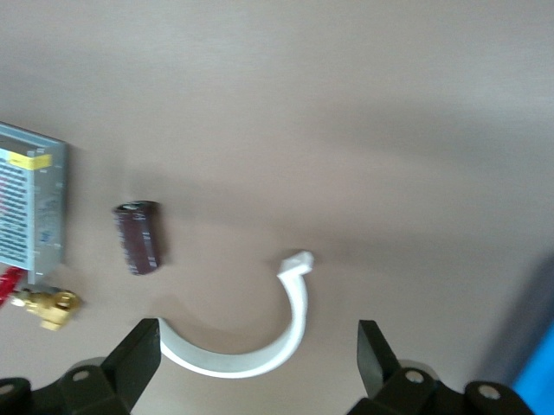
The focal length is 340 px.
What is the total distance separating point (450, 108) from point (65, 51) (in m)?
0.302

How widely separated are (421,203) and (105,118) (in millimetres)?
273

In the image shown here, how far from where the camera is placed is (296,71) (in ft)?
0.822

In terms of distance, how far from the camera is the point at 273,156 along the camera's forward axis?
0.275 m

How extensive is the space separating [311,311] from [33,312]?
0.278m

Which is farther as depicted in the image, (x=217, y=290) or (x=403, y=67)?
(x=217, y=290)

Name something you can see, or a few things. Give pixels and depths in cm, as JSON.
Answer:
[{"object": "electrolytic capacitor", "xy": [138, 237], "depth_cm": 29.0}, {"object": "metal box", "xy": [33, 203], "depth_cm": 27.5}, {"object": "white curved clip", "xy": [251, 366], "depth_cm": 33.4}]

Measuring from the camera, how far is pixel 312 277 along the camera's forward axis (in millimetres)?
312

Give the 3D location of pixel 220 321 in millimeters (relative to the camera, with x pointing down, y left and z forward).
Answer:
(112, 61, 342)

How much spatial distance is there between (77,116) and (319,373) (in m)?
0.337

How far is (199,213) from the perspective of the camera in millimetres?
301

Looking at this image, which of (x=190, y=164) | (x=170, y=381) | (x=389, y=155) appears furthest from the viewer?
(x=170, y=381)

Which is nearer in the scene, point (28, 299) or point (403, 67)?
point (403, 67)

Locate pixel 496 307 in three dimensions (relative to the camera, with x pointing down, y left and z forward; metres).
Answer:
(0.087, -0.196, 0.301)

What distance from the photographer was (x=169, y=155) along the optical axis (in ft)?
0.936

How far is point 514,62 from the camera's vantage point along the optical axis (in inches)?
9.16

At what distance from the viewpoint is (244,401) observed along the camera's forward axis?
37.9 cm

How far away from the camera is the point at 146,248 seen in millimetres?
296
